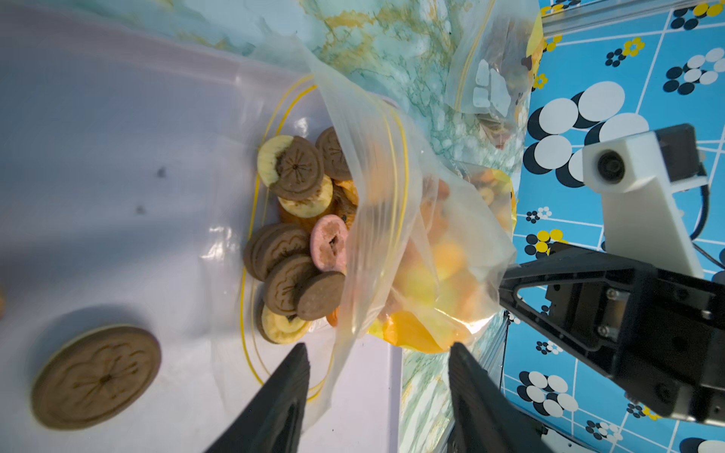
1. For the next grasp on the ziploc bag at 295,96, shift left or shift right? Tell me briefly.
To grasp the ziploc bag at 295,96, the jaws have to slide left.
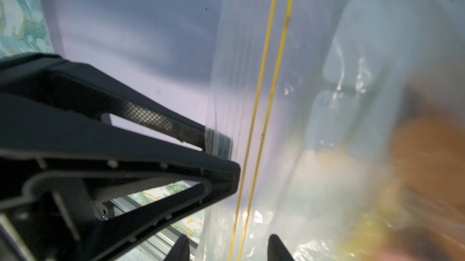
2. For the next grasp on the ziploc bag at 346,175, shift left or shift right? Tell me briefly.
To grasp the ziploc bag at 346,175, the jaws have to slide right.
